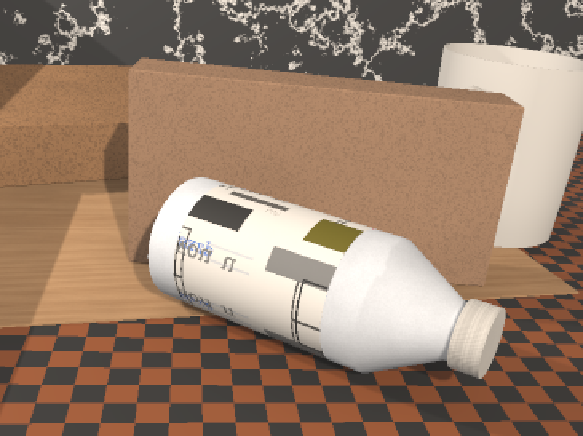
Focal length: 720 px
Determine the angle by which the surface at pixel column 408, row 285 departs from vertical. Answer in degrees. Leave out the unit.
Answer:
46
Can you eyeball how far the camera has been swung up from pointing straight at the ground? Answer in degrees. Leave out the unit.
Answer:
69
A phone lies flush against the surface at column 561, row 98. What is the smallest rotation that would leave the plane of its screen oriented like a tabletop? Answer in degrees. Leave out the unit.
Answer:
90
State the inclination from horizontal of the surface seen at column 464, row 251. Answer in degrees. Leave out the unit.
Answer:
90
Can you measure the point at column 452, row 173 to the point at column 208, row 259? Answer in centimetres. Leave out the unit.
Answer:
14.6
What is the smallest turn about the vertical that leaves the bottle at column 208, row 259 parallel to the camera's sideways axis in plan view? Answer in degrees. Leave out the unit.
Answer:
32
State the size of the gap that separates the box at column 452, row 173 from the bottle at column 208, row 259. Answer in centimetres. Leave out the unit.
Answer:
0.7
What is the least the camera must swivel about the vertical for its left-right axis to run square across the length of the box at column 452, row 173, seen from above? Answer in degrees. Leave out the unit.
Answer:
86
